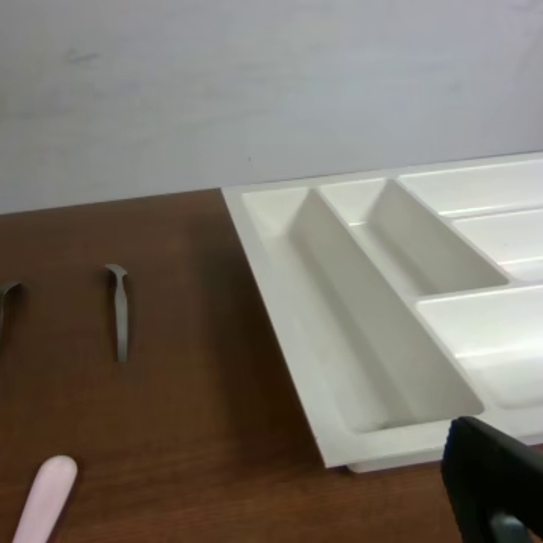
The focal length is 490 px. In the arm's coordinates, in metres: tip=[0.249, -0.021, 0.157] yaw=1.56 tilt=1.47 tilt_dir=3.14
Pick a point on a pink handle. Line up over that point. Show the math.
Pink handle: pixel (58, 469)
Where the gripper would land: below the image
Offset right in the image ≈ -0.099 m
Offset up in the image ≈ 0.114 m
Image right, in the arm's axes = (cos(yaw), sin(yaw)) = (cos(1.56), sin(1.56)) = (0.011, 1.000)
Image up, in the arm's axes = (-sin(yaw), cos(yaw)) = (-1.000, 0.011)
Move = offset right × image right + offset up × image up = -0.099 × (0.011, 1.000) + 0.114 × (-1.000, 0.011) = (-0.115, -0.098) m
Target = tip + move = (0.249, -0.021) + (-0.115, -0.098) = (0.134, -0.119) m
Length of the move = √((-0.115)² + (-0.098)²) = 0.151 m
Lined up already (within 0.02 m)? 0.151 ≥ 0.02, so no
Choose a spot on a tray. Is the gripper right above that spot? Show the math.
Tray: pixel (513, 285)
Where the gripper would land: below the image
Offset right in the image ≈ 0.197 m
Offset up in the image ≈ 0.215 m
Image right, in the arm's axes = (cos(yaw), sin(yaw)) = (cos(1.56), sin(1.56)) = (0.011, 1.000)
Image up, in the arm's axes = (-sin(yaw), cos(yaw)) = (-1.000, 0.011)
Move = offset right × image right + offset up × image up = 0.197 × (0.011, 1.000) + 0.215 × (-1.000, 0.011) = (-0.213, 0.199) m
Target = tip + move = (0.249, -0.021) + (-0.213, 0.199) = (0.036, 0.178) m
Length of the move = √((-0.213)² + 0.199²) = 0.291 m
Lined up (within 0.02 m)? 0.291 ≥ 0.02, so no
